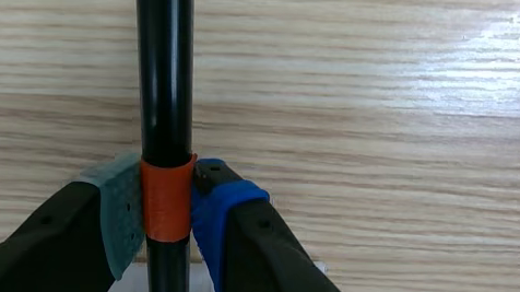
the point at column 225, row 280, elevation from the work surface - 0.05 m
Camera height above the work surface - 0.13 m
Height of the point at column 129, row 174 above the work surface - 0.03 m
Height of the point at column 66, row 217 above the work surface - 0.05 m
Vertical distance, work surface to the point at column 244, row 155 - 0.00 m
